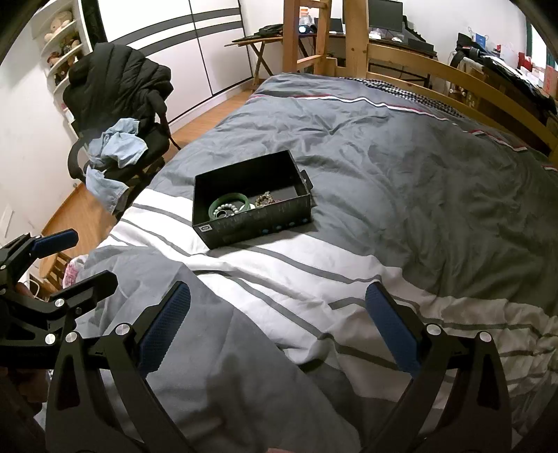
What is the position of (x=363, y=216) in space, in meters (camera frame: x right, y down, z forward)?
(0.133, -0.014, 0.322)

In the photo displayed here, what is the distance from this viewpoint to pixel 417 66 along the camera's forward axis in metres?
0.550

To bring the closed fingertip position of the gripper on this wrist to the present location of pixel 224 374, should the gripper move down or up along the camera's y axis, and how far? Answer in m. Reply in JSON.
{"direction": "down", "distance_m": 0.073}

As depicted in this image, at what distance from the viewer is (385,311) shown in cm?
8.5

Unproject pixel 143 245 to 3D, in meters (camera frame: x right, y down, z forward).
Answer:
(-0.255, 0.036, 0.345)

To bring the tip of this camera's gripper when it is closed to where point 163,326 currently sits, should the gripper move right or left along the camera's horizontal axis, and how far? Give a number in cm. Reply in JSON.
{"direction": "left", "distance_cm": 5.2}

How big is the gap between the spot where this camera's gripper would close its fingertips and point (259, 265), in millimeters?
173

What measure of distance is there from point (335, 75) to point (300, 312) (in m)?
1.016

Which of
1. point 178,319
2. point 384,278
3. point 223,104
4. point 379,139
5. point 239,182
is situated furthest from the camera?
point 223,104

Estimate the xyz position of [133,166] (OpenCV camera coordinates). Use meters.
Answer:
(-0.689, -0.278, 0.822)

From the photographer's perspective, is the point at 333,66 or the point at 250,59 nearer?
the point at 333,66

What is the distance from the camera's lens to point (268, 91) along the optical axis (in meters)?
0.652

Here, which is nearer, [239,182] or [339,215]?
[339,215]

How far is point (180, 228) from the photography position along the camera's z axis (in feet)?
1.176

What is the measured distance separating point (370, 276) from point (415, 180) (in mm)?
236

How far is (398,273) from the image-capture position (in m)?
0.263

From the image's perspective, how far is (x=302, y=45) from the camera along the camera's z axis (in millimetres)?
1429

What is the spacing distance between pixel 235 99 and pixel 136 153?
5.687 ft

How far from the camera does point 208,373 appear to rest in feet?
0.401

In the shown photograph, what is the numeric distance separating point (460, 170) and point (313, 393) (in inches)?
21.18

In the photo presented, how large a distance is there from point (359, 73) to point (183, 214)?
919 millimetres

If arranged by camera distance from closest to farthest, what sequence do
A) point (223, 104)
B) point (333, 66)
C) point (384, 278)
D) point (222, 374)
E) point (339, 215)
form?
point (222, 374)
point (384, 278)
point (339, 215)
point (333, 66)
point (223, 104)

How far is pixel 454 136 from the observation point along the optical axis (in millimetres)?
402

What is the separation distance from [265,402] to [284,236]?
238 mm

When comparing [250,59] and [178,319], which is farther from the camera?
[250,59]

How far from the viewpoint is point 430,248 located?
0.287m

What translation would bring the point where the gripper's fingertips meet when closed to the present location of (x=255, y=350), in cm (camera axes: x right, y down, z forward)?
(-2.2, 7.6, 4.0)
